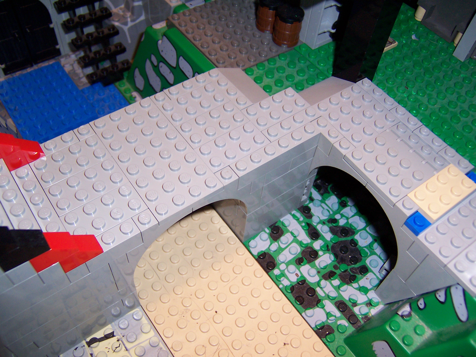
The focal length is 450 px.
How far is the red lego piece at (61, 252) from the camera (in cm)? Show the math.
Edge pixels: (29, 261), (102, 250)
Actual size ≈ 2.6 cm
Apparent size = sqrt((102 - 29)^2 + (261 - 250)^2) = 74 px
Distance = focal length * actual size / apparent size = 450 * 2.6 / 74 = 15.8 cm
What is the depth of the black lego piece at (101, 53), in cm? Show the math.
Edge pixels: (78, 63), (124, 46)
Actual size ≈ 3.3 cm
Apparent size = sqrt((124 - 78)^2 + (63 - 46)^2) = 49 px
Distance = focal length * actual size / apparent size = 450 * 3.3 / 49 = 30.3 cm
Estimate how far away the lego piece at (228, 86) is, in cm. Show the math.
Edge pixels: (208, 71), (247, 105)
Actual size ≈ 2.6 cm
Apparent size = sqrt((247 - 208)^2 + (105 - 71)^2) = 52 px
Distance = focal length * actual size / apparent size = 450 * 2.6 / 52 = 22.5 cm
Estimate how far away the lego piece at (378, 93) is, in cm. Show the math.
Edge pixels: (361, 80), (394, 106)
Actual size ≈ 2.2 cm
Apparent size = sqrt((394 - 361)^2 + (106 - 80)^2) = 42 px
Distance = focal length * actual size / apparent size = 450 * 2.2 / 42 = 23.6 cm
